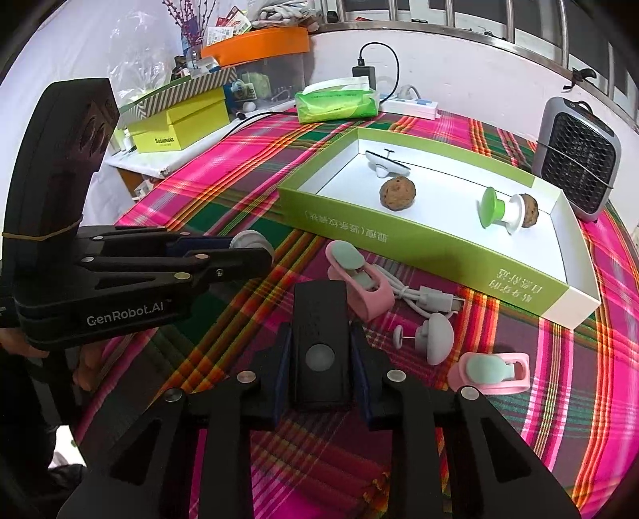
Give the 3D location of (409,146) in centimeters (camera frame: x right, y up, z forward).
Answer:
(9.6, 12.6, 22.0)

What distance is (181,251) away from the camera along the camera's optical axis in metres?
0.135

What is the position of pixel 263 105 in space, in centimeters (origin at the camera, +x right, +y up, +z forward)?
(-13.3, 40.1, 50.1)

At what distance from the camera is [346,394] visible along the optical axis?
0.292ft

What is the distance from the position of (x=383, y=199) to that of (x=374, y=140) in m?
0.102

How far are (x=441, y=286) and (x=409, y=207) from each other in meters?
0.078

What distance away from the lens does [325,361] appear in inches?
3.87

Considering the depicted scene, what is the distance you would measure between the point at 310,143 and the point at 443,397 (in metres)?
0.315

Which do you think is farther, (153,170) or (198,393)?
(153,170)

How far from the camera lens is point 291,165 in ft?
0.857

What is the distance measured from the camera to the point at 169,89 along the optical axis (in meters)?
0.291

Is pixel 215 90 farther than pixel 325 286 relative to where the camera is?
Yes

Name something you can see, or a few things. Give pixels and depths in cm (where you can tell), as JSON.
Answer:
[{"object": "grey button", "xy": [319, 359], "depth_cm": 9.9}, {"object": "white cable", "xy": [427, 298]}]

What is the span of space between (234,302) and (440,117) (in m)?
0.495

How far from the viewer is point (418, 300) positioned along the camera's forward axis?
12.8 cm

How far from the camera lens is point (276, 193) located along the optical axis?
0.732 ft

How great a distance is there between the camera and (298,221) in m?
0.177

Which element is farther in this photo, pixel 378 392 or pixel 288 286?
pixel 288 286
